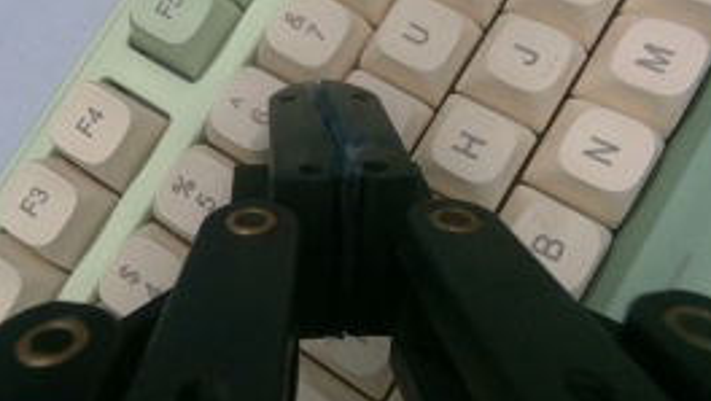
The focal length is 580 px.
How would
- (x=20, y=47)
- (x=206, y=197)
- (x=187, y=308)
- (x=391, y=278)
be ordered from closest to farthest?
1. (x=187, y=308)
2. (x=391, y=278)
3. (x=206, y=197)
4. (x=20, y=47)

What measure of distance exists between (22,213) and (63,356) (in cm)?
6.3

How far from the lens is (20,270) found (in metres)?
0.106

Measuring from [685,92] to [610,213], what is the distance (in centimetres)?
2.4

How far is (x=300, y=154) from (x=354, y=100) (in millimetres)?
16

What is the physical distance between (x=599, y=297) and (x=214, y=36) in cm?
8.6

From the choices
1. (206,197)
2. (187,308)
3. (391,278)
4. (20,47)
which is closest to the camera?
(187,308)

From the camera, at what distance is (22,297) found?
106 mm

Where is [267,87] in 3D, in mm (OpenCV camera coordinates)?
(-17, -22, 109)

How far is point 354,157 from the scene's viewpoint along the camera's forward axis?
81mm

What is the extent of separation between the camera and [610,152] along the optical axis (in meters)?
0.102

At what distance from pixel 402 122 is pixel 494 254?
0.043 m

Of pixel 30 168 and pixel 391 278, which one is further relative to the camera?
pixel 30 168

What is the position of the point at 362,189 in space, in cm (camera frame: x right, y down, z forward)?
(0.1, -0.2, 7.9)

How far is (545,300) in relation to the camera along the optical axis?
0.065m

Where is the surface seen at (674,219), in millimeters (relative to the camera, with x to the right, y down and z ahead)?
(52, 3, 101)

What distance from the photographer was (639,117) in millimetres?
105

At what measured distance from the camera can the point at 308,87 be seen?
0.110 m

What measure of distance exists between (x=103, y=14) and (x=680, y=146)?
147 mm

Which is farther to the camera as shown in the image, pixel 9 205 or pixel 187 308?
pixel 9 205

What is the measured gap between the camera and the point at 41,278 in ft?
0.358

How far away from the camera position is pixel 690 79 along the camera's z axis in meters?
0.103

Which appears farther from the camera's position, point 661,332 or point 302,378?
point 302,378
